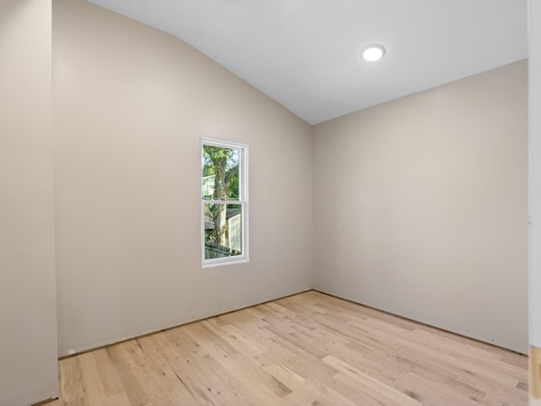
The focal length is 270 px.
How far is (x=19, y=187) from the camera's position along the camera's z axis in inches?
65.5

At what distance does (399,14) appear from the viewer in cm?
220

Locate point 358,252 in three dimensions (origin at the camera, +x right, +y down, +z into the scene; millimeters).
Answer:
(1135, 640, 3594)

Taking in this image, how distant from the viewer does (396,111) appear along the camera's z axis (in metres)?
3.22

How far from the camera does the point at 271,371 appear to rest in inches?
82.8

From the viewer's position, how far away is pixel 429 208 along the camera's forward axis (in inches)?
117

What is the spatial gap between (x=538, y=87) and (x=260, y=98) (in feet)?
11.5

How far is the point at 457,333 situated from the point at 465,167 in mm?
1611

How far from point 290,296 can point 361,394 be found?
205 centimetres

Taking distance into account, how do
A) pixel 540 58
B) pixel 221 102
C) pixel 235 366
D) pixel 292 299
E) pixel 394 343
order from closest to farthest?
pixel 540 58
pixel 235 366
pixel 394 343
pixel 221 102
pixel 292 299

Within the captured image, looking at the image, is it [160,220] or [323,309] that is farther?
[323,309]

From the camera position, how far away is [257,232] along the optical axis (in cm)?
352

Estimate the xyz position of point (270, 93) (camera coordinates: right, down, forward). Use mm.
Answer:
(-8, -1438, 3592)

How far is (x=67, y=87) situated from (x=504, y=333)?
4.32 m

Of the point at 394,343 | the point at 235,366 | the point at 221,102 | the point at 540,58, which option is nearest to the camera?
the point at 540,58

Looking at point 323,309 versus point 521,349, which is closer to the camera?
point 521,349

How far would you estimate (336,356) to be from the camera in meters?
2.33

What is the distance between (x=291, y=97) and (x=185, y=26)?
1.49m

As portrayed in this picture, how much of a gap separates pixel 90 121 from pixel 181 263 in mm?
1586

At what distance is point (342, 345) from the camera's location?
2.51 metres

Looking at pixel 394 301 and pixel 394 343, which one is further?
pixel 394 301

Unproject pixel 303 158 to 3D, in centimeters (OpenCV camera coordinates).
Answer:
(49, -67, 409)

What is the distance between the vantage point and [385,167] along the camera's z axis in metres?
3.32
